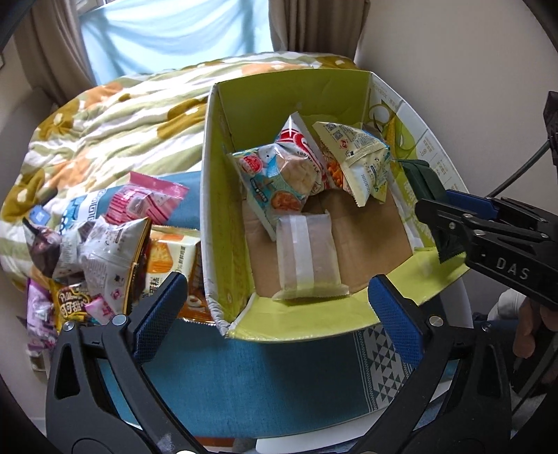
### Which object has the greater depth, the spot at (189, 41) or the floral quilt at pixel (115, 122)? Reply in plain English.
The spot at (189, 41) is further away.

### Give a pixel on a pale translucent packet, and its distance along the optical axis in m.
(308, 258), 0.207 meters

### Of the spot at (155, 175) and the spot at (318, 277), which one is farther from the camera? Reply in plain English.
The spot at (155, 175) is further.

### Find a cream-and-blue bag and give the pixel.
(355, 157)

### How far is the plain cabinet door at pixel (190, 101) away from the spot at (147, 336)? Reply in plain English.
This photo doesn't show any plain cabinet door.

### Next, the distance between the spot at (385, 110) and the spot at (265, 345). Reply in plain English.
Around 0.340 meters.

